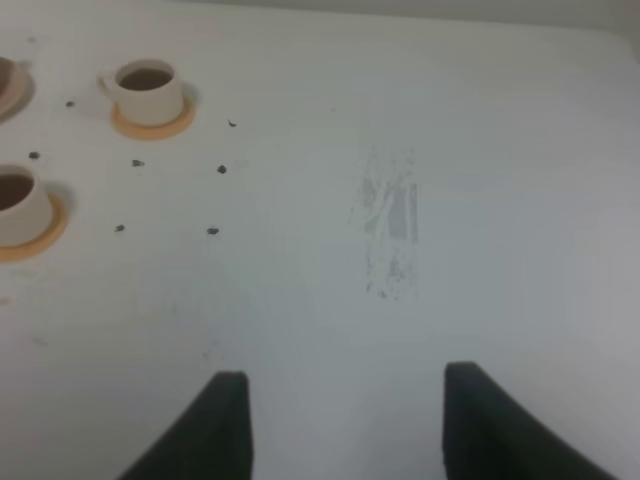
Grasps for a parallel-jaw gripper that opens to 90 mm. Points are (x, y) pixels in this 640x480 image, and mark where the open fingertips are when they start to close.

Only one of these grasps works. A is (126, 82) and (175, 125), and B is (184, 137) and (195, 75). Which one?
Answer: A

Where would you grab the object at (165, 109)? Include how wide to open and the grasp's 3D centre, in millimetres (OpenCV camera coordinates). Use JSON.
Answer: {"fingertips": [[97, 111], [196, 95]], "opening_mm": 85, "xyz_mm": [-149, -123, 531]}

